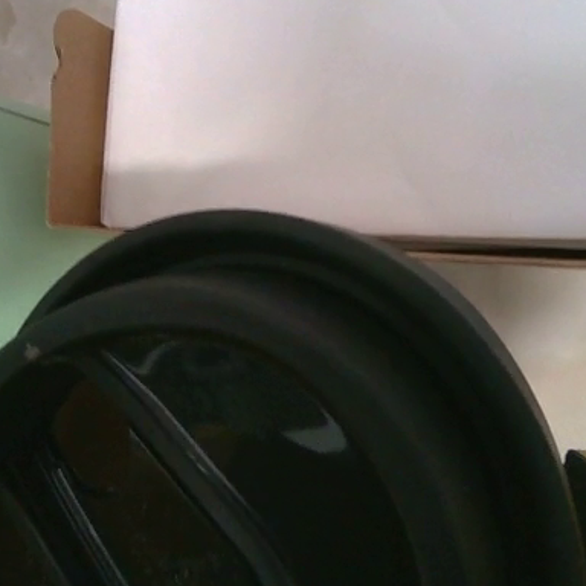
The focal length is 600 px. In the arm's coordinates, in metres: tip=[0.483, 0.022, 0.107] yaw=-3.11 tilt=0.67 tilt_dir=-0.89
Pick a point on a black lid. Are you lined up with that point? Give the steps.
Black lid: at (254, 432)
Where the gripper would land if lowered vertically: (272, 482)
Error right in the image: about 0.008 m, after correcting for the viewing angle (in raw pixels, the point is left of the landing spot)
Error up in the image: about 0.014 m
Image right, in the arm's axes = (cos(yaw), sin(yaw)) = (cos(-3.11), sin(-3.11)) = (-1.000, -0.032)
Image up, in the arm's axes = (-sin(yaw), cos(yaw)) = (0.032, -1.000)
Move = error right * image right + error up * image up = 0.008 * (-1.000, -0.032) + 0.014 * (0.032, -1.000) = (-0.008, -0.014) m
New position = tip + move = (0.483, 0.022) + (-0.008, -0.014) = (0.475, 0.008) m
Distance to move = sqrt((-0.008)^2 + (-0.014)^2) = 0.016 m
Lined up (within 0.02 m)? 0.016 < 0.02, so yes
